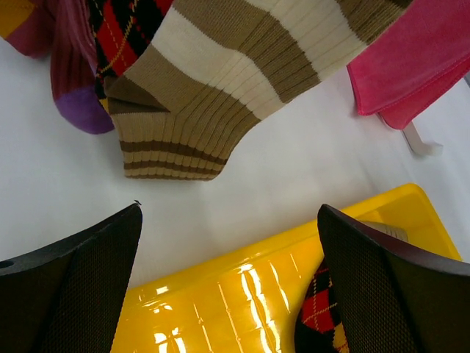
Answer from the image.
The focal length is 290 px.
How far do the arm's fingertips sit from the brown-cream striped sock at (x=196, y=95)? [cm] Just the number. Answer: 6.4
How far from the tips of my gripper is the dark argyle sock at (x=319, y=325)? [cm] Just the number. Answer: 19.3
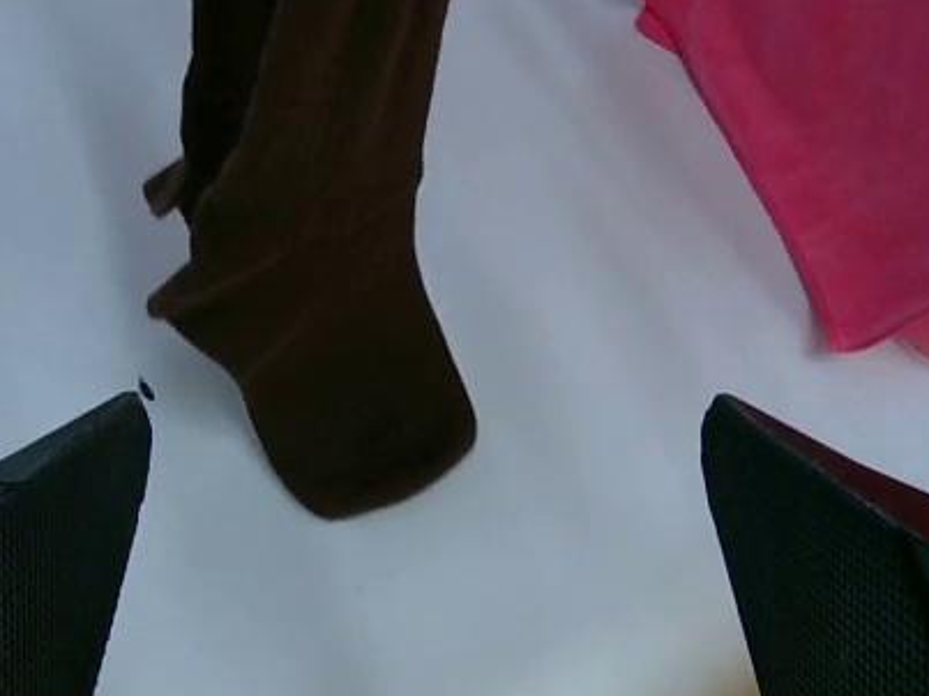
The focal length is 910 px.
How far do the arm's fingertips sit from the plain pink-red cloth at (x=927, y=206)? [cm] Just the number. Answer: 37.1
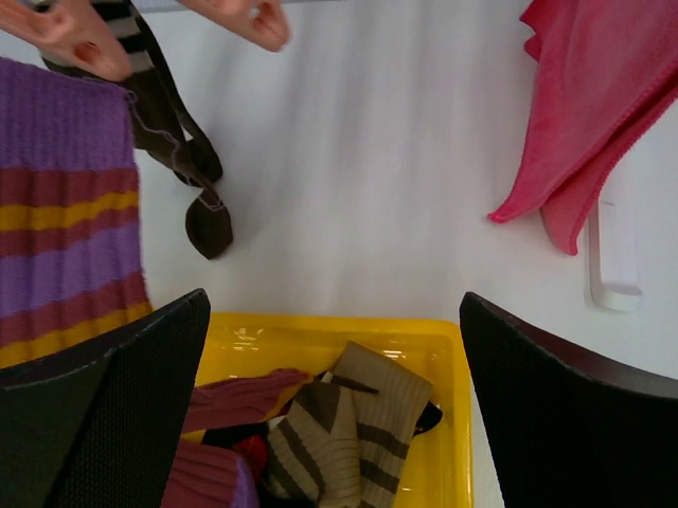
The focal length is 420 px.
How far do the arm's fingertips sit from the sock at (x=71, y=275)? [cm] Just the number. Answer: 9.2
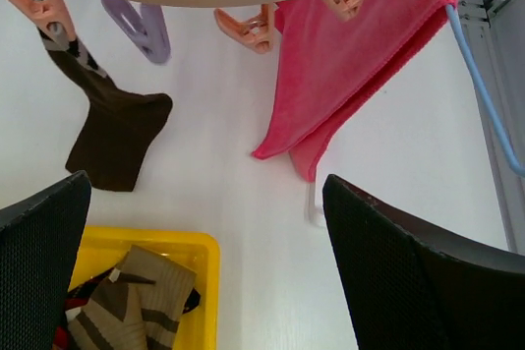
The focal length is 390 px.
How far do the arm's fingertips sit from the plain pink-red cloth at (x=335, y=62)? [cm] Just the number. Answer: 27.0
